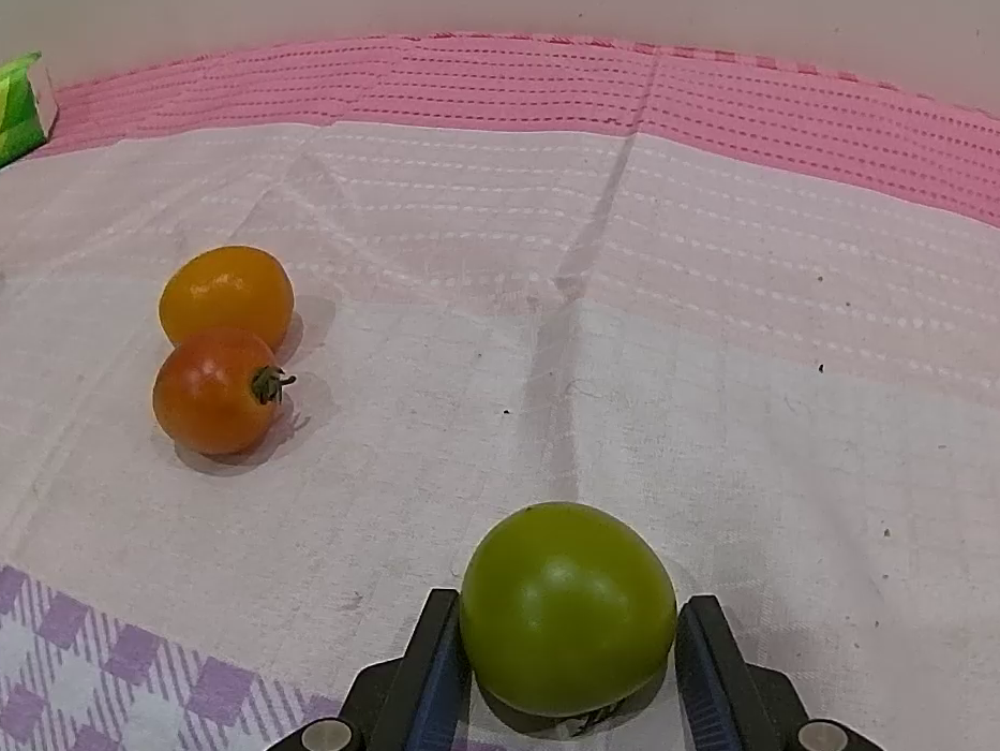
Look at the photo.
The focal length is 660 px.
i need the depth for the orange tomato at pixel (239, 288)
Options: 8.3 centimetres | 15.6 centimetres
15.6 centimetres

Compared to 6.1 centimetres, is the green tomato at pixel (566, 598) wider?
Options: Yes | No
No

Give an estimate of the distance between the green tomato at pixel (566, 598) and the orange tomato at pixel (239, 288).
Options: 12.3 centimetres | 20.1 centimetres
12.3 centimetres

